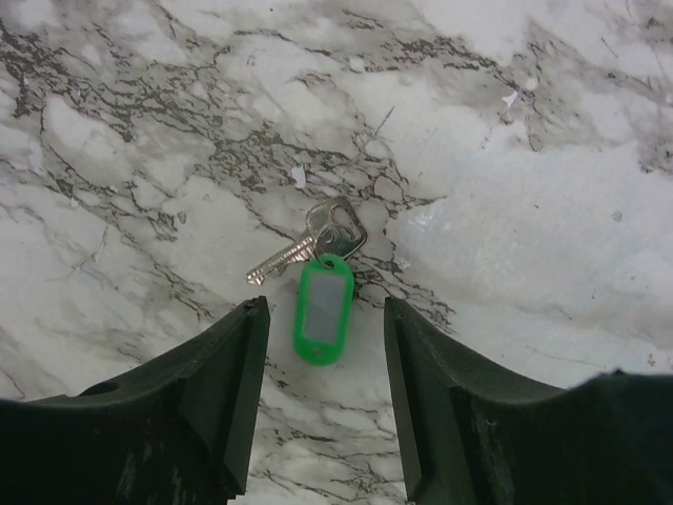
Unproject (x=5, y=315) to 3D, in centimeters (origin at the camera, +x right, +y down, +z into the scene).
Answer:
(-14.3, 2.6, 17.5)

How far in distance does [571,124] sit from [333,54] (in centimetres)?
9.6

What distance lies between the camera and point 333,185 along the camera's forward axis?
0.164 m

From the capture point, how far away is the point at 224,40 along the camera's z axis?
5.98 inches

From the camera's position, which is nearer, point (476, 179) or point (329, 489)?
point (476, 179)

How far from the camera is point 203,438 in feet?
0.275

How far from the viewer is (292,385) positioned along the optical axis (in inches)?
7.17

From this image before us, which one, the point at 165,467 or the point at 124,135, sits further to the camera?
the point at 124,135

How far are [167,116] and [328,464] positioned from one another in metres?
0.166

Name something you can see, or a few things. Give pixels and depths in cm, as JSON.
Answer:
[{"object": "green tag", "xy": [323, 306], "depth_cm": 17.0}]

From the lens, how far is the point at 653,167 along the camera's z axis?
162 millimetres

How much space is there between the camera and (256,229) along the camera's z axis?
0.167 metres

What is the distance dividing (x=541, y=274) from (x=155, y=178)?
0.533 feet

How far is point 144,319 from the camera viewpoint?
0.175m

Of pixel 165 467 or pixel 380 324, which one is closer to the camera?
pixel 165 467

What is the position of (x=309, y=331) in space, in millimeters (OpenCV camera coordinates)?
(-13, 32, 173)

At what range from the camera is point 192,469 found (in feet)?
0.256

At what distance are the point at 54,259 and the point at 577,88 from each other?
220mm
